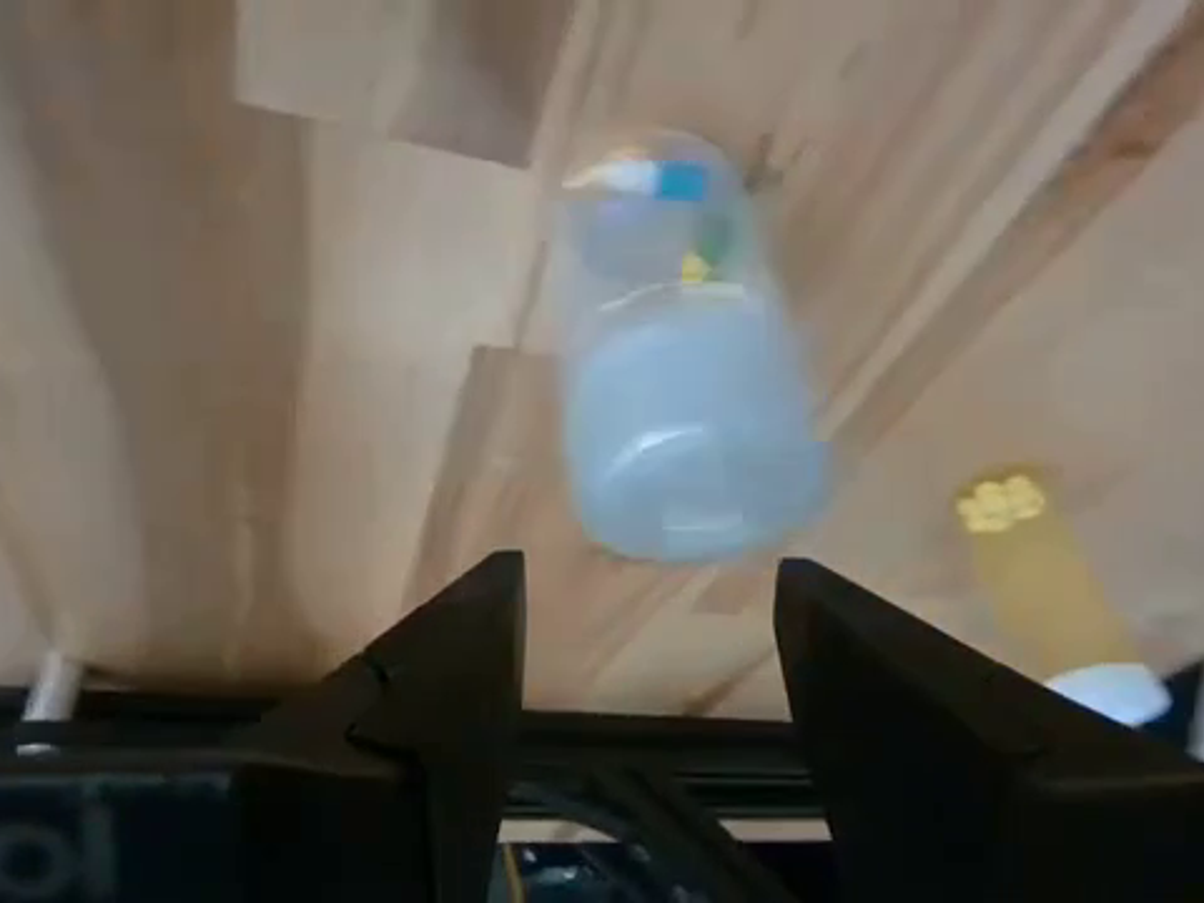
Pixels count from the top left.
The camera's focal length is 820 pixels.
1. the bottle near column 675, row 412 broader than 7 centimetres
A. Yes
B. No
B.
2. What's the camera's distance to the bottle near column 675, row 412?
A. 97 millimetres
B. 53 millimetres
A.
